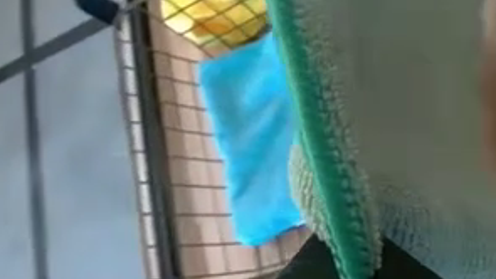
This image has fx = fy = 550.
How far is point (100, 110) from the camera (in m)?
1.958
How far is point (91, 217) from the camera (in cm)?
189.5
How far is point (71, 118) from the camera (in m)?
2.029
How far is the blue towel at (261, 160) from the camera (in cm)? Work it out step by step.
True size: about 19.6 cm
Opposite edges: (235, 50), (279, 232)
Apparent size = sqrt((279 - 235)^2 + (232 - 50)^2) = 187 px
Depth = focal length * true size / apparent size = 550 * 19.6 / 187 = 57.6 cm
